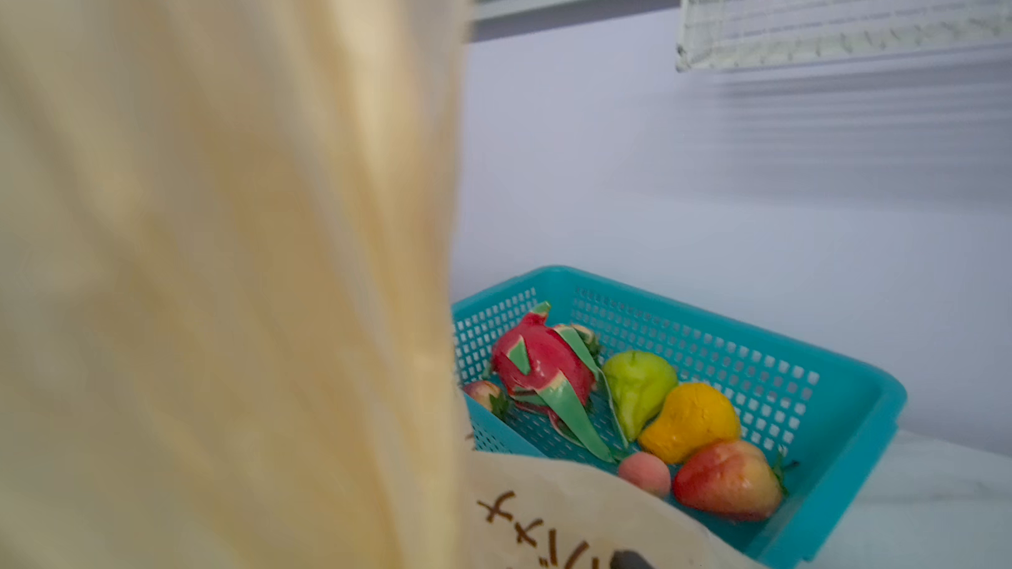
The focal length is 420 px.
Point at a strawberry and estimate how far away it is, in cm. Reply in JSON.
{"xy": [726, 483], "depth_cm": 32.7}
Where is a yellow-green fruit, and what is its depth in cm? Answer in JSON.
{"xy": [639, 374], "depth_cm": 41.5}
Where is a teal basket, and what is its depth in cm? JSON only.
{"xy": [818, 405], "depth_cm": 34.6}
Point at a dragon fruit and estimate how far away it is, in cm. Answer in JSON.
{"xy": [543, 361], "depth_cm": 41.9}
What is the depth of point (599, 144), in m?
0.478
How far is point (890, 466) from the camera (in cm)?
37.3
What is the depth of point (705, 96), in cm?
40.5
